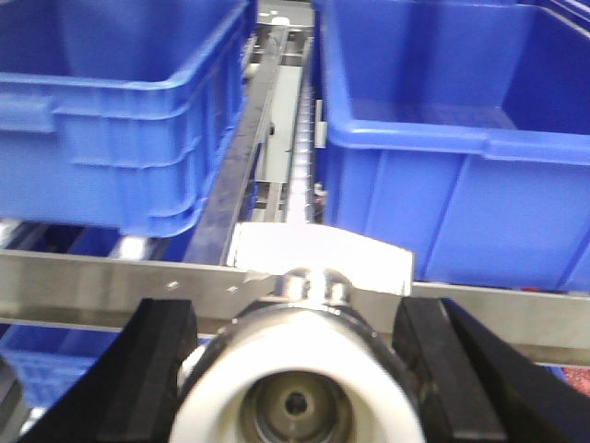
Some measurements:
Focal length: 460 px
Comparing how far the white-faced valve at pixel (296, 387) and pixel (170, 121) are from the camera, the nearer is the white-faced valve at pixel (296, 387).
Pixel (199, 261) appears at a camera distance of 0.418 meters.
Between pixel (395, 352) and pixel (576, 49), the one closer to the camera is pixel (395, 352).
